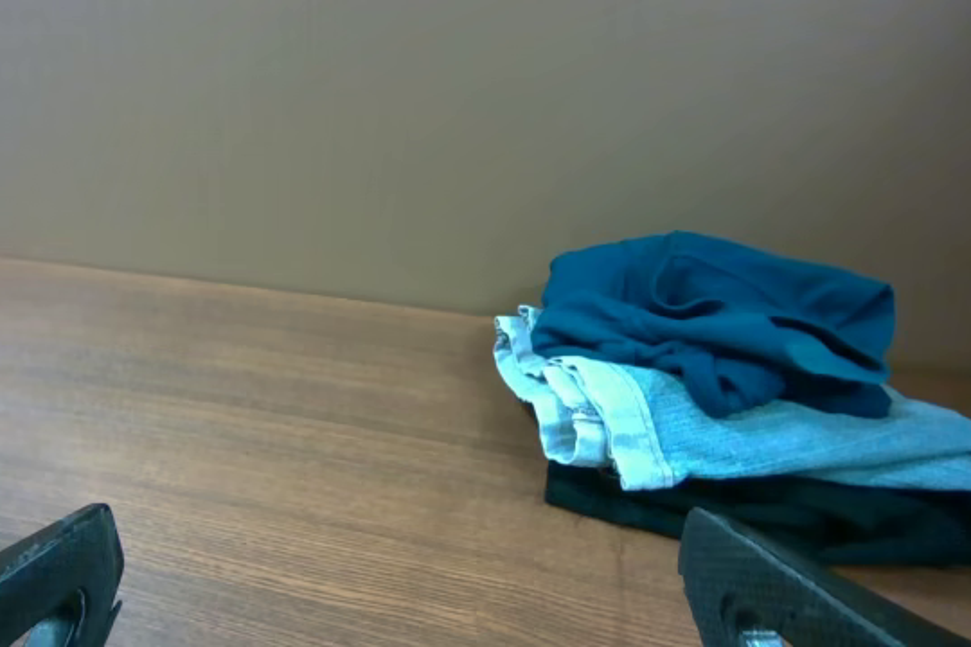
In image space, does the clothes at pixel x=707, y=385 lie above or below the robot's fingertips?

above

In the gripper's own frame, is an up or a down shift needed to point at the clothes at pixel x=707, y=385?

down

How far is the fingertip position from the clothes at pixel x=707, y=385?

32.1 centimeters

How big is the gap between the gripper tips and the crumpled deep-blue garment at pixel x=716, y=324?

34.3 centimeters

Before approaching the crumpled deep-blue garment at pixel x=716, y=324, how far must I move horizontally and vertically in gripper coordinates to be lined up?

19.4 centimeters to the right and 8.6 centimeters down

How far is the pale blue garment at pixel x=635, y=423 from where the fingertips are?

29.9 centimeters

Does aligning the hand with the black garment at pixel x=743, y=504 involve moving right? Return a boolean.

true

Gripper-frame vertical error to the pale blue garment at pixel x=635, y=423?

13.5 centimeters down

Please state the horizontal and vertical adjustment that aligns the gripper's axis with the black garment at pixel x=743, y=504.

19.6 centimeters to the right and 17.2 centimeters down

